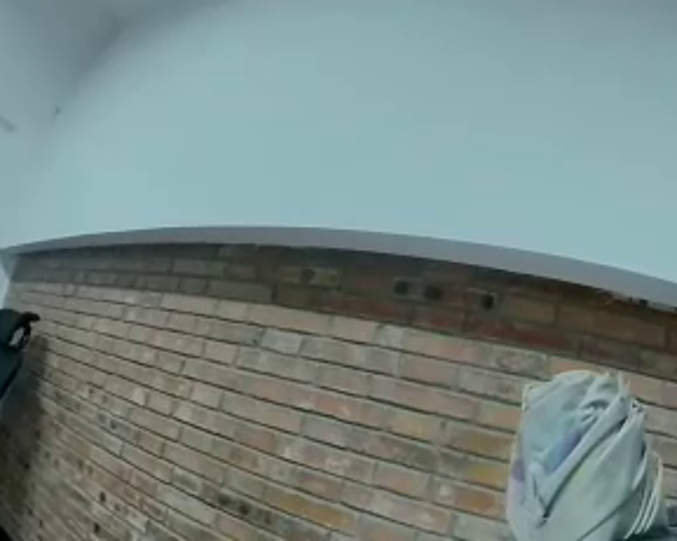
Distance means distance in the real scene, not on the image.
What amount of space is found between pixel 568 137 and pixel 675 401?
0.58 metres

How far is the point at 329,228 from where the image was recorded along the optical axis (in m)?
0.77

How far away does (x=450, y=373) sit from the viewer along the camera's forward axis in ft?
2.20

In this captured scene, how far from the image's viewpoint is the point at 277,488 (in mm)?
694

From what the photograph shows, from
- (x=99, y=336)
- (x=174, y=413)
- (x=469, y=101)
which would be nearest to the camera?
(x=469, y=101)

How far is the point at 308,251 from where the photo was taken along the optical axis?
0.95 m

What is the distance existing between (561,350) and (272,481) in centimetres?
69.7

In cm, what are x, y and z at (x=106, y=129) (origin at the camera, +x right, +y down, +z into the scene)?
(-101.1, -66.9, 151.7)

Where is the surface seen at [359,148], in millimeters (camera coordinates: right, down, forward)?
(43, -276, 830)

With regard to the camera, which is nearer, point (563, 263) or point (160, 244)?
point (563, 263)

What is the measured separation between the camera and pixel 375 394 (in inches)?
27.95

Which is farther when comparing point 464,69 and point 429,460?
point 464,69

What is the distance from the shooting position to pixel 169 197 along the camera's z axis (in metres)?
1.05

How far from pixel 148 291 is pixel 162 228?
264 mm

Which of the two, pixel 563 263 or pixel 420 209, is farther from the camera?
pixel 420 209

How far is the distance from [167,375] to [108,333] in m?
0.38

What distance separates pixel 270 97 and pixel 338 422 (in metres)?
0.92

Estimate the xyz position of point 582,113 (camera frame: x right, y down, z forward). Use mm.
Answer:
(487, -369, 666)

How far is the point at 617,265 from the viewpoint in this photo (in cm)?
51.3

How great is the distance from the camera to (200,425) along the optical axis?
849mm

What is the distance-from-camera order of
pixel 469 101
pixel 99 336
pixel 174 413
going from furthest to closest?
pixel 99 336 → pixel 174 413 → pixel 469 101

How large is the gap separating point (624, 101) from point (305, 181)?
2.374ft

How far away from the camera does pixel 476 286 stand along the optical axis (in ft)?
2.41
